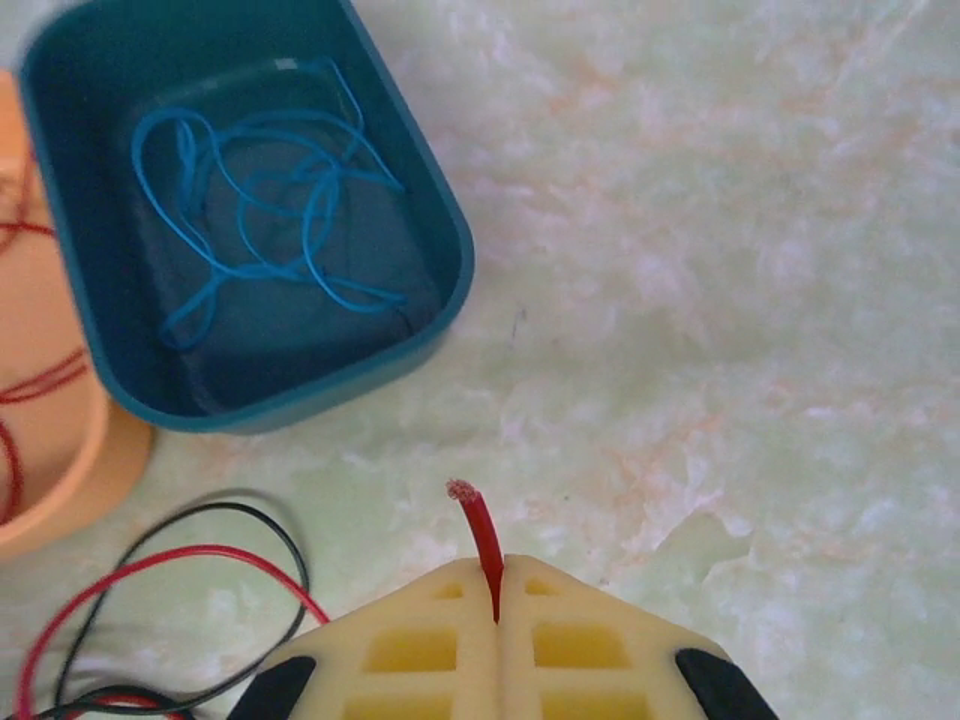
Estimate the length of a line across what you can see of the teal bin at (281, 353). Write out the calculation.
Real size ≈ 16.4 cm
Opposite edges: (62, 250), (426, 144)
Apparent size = √((426 − 62)² + (250 − 144)²) = 379 px
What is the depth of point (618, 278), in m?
0.325
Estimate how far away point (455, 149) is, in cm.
34.9
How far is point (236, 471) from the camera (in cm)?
28.6
